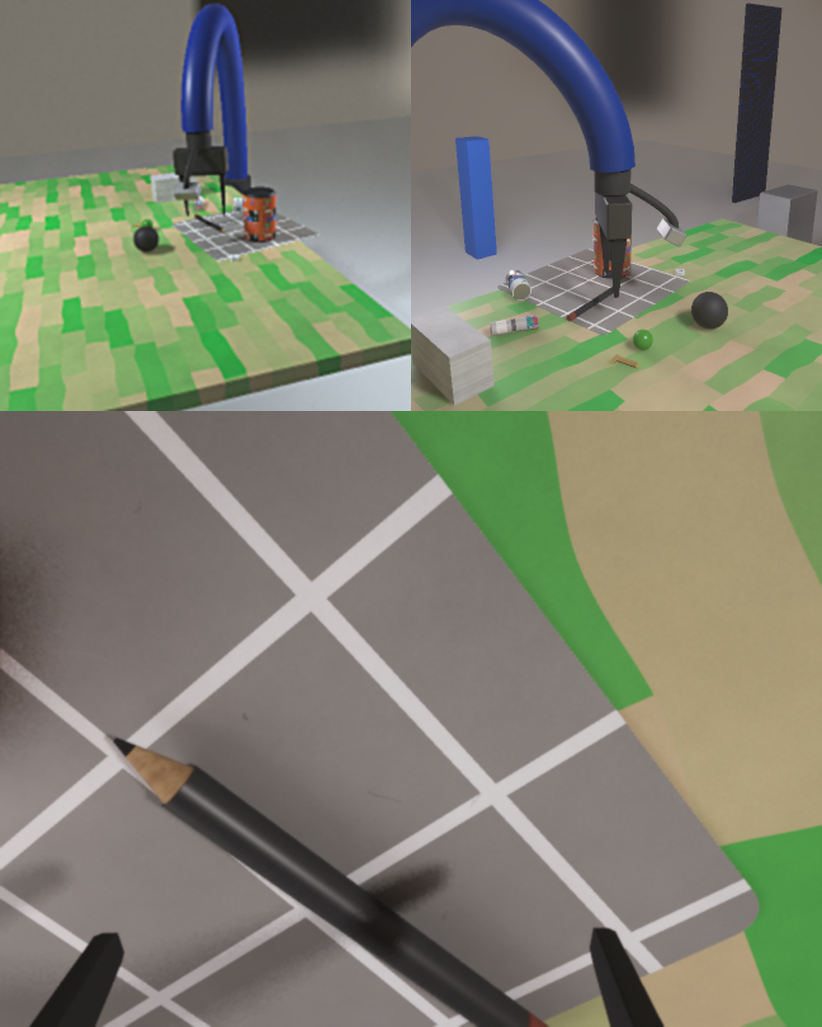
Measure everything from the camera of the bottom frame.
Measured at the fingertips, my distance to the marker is 31 mm.
